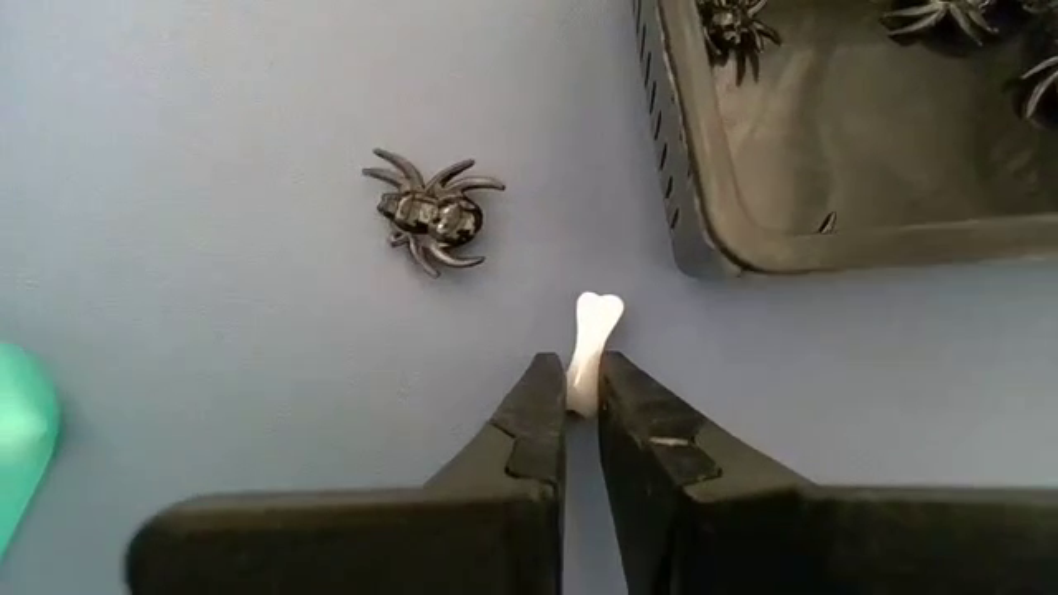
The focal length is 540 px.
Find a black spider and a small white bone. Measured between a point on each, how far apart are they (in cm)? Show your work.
Black spider: pixel (432, 212), depth ≈ 11.9 cm
Small white bone: pixel (600, 308), depth ≈ 11.6 cm
Difference in the image plane ≈ 4.2 cm
Depth difference = 11.9 − 11.6 = 0.3 cm
Straight-line distance = √(difference in the image plane² + depth difference²) = √(4.2² + 0.3²) = 4.2 cm
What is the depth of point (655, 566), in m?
0.071
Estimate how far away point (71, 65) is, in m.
0.129
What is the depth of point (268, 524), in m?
0.035
